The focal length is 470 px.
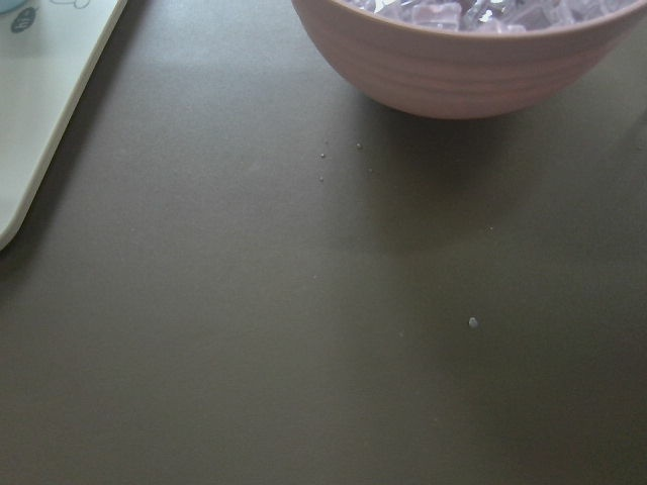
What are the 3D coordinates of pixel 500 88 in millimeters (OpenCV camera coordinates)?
(78, -69, 207)

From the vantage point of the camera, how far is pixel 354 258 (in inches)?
9.75

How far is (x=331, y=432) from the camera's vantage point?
8.32 inches

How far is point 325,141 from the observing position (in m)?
0.282

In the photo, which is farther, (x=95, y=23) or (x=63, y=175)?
(x=95, y=23)

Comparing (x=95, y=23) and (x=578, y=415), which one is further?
(x=95, y=23)

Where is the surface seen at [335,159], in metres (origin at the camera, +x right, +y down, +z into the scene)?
(0.007, -0.051, 0.276)

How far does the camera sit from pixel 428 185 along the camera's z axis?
10.45 inches

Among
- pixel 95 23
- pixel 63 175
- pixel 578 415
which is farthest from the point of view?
pixel 95 23

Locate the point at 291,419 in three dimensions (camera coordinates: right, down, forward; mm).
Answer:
(-15, 80, 214)

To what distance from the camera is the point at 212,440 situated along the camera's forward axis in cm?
21.2

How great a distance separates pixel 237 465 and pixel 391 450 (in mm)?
68

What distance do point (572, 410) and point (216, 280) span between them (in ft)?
0.591

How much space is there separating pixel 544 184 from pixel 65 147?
285 millimetres

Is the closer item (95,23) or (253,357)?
(253,357)

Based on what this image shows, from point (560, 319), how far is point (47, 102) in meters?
0.330

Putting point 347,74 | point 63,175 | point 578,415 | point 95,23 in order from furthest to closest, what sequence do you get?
point 95,23 → point 63,175 → point 347,74 → point 578,415

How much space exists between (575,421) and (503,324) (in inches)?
2.01

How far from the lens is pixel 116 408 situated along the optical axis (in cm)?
22.0

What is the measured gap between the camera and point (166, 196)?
0.885 feet

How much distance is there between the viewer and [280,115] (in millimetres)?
293

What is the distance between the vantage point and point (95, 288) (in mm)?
247
